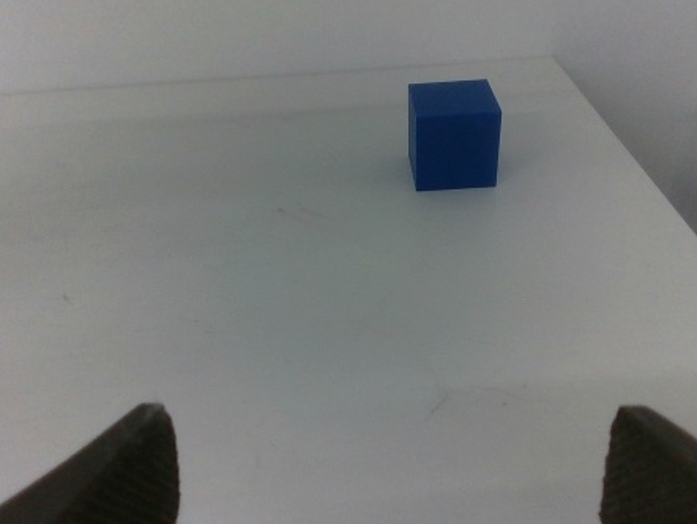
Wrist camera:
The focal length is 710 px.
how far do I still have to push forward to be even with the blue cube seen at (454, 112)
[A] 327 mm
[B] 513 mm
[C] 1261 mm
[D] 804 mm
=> [A]
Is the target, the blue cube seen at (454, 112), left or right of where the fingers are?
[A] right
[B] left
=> [A]
